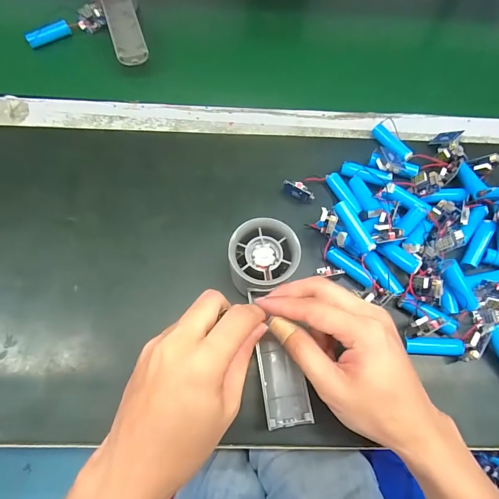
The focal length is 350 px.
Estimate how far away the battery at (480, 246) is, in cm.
33.4
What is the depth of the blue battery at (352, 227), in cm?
30.7
